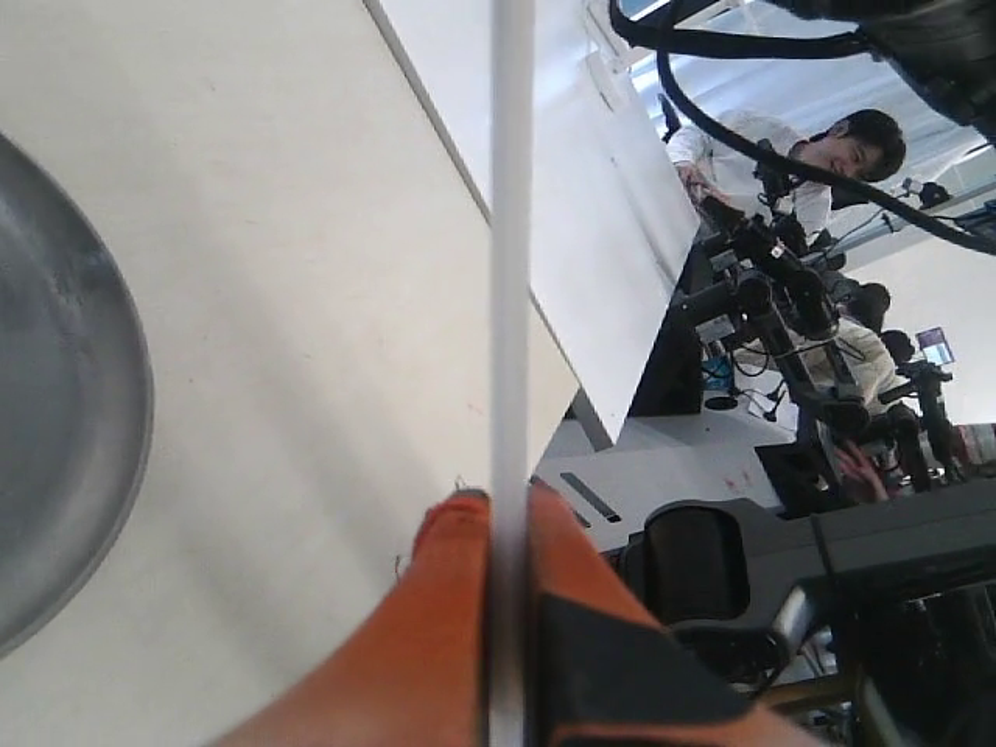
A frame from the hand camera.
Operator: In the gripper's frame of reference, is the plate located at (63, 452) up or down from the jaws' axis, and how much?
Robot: Down by 8.2 centimetres.
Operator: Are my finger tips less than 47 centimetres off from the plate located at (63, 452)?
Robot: Yep.
